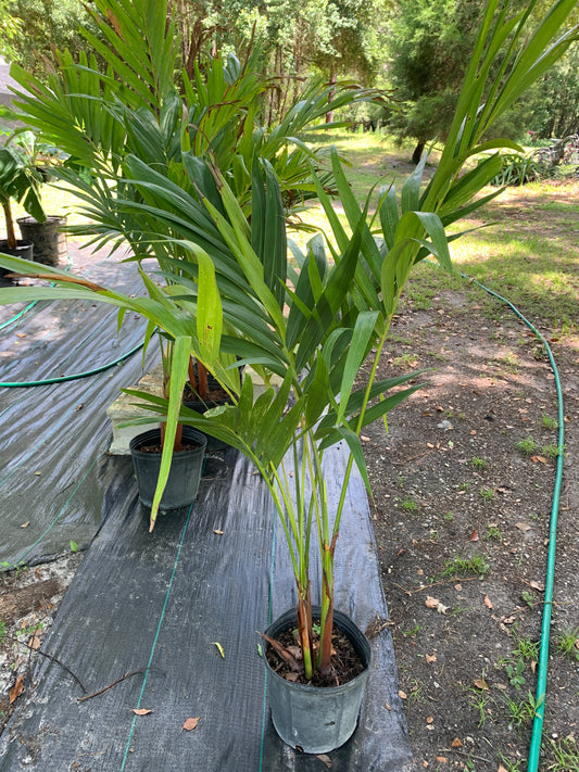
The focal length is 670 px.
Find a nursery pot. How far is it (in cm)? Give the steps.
Location: (317, 703)
Edge pixels: (307, 752), (334, 611)
Size in pixels = √((334 − 307)² + (752 − 611)²) = 144 px
Physical size ≈ 36.0 cm
Distance from the camera = focal length × physical size / size in pixels = 670 × 36.0 / 144 = 167.5 cm
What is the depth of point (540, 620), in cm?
216.1
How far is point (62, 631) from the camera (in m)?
2.00
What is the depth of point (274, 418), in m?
1.40
